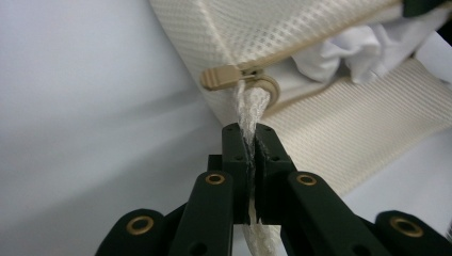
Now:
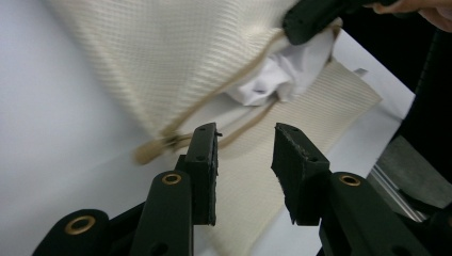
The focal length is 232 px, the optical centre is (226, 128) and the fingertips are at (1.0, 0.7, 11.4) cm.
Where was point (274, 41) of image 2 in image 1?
[388, 6]
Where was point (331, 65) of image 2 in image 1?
[413, 61]
